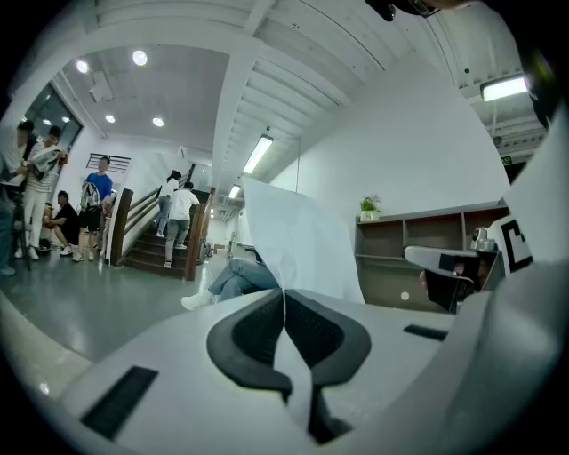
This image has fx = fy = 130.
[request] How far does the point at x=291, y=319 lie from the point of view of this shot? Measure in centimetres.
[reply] 9.6
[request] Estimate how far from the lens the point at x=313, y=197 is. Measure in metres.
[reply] 1.569
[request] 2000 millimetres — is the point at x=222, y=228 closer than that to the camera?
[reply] No
